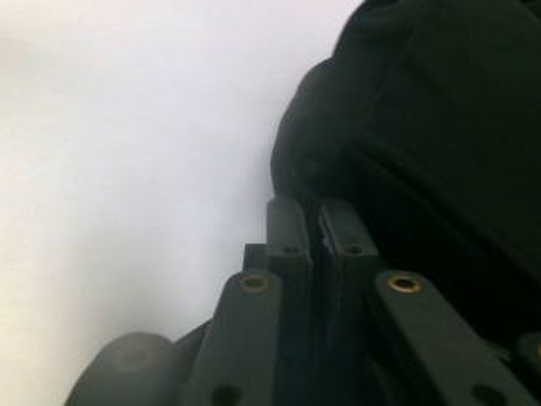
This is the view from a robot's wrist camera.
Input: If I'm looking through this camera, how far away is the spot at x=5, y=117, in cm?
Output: 15.2
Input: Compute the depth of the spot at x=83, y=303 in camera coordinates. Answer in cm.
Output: 10.9
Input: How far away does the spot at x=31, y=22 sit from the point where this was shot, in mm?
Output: 188
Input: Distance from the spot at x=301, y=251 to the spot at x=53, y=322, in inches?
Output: 3.1
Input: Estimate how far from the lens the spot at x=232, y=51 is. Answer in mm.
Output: 170
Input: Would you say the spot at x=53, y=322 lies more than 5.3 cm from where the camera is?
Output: Yes
